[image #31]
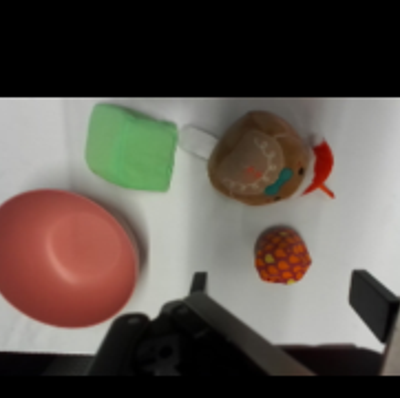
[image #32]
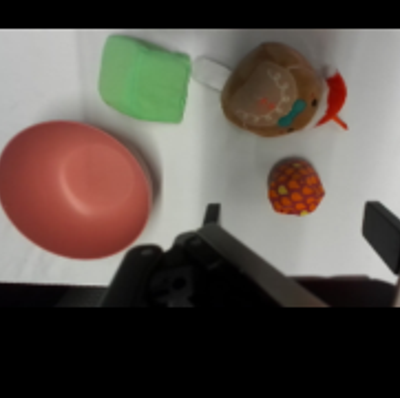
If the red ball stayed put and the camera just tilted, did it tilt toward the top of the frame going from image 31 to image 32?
No
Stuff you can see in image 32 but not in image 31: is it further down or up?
Down
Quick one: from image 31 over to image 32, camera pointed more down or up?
Down
